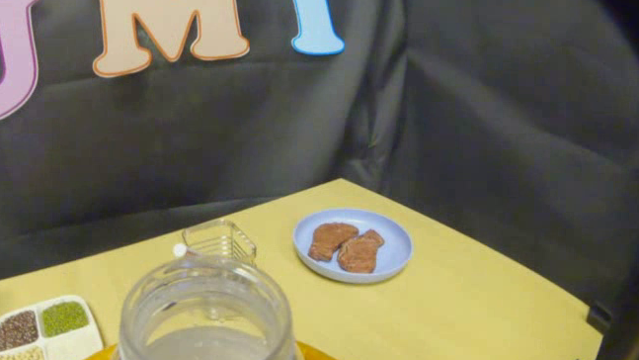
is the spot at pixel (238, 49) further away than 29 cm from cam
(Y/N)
Y.

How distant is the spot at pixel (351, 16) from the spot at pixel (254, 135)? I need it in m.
Somewhere around 0.511 m.

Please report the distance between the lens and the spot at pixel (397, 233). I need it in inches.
21.0 in from the camera.

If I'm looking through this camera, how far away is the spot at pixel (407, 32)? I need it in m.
Maybe 1.065 m.

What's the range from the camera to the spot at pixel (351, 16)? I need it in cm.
The spot at pixel (351, 16) sits about 81.5 cm away.

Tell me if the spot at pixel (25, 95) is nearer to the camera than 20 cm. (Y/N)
N.

